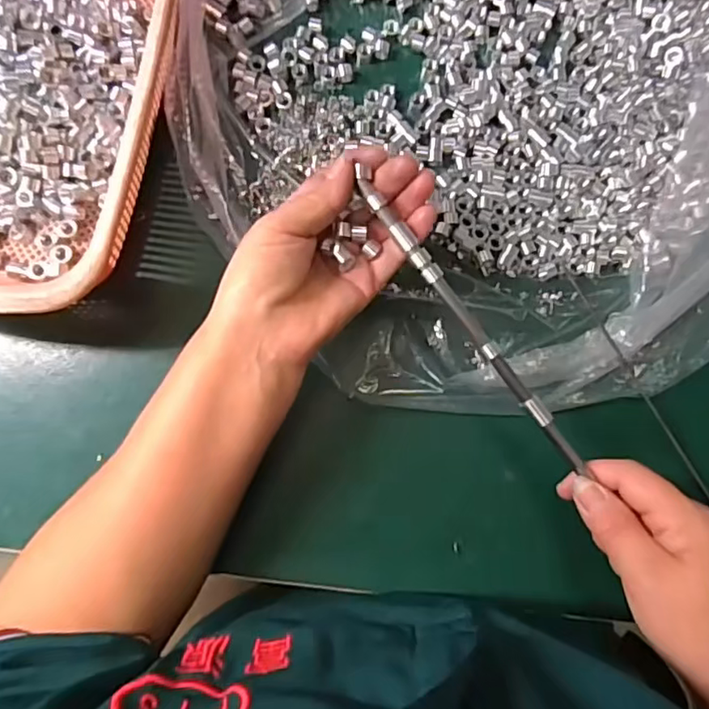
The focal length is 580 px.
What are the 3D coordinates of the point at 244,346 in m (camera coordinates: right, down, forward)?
(-0.057, -0.006, 0.310)

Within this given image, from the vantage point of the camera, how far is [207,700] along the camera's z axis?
22.9 centimetres

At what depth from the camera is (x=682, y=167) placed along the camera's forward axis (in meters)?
0.39

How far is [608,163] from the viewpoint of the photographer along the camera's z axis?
39.8 centimetres

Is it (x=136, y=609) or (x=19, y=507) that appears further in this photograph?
(x=19, y=507)

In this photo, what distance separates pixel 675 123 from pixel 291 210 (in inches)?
11.31

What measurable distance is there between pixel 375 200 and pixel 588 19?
0.24 m

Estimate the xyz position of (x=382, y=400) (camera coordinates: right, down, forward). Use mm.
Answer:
(21, 28, 386)

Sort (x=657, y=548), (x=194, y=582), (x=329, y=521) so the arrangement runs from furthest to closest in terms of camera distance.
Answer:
(x=329, y=521) → (x=194, y=582) → (x=657, y=548)

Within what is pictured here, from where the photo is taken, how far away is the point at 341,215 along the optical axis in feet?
1.09

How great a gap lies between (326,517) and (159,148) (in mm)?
273

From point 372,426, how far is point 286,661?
0.548 feet

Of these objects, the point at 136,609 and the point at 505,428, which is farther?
the point at 505,428

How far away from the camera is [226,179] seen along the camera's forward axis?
38.2 cm

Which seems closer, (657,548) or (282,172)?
(657,548)

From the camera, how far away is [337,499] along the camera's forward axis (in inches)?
15.04

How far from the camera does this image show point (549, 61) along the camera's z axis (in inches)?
15.91

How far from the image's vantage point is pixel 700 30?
0.38m

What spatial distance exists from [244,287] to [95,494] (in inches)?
5.36

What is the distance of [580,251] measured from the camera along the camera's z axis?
15.52 inches

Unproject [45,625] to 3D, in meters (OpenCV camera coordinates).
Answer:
(-0.154, 0.134, 0.311)

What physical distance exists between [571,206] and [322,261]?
18.8cm

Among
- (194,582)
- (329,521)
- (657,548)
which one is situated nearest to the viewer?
(657,548)
